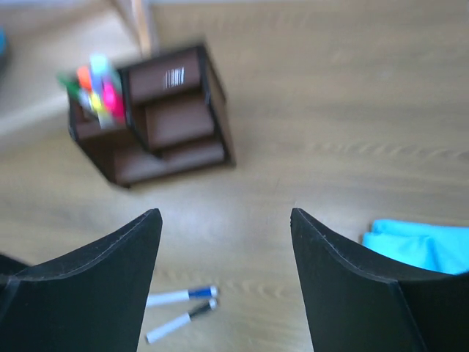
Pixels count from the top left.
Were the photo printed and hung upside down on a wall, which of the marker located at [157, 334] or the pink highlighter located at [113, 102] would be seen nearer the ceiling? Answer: The marker
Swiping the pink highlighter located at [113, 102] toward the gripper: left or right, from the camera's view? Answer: Right
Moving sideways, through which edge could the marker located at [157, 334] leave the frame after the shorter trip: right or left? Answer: Left
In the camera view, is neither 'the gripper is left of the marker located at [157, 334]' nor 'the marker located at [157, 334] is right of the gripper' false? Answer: No
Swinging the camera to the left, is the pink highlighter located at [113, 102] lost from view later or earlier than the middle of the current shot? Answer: Later
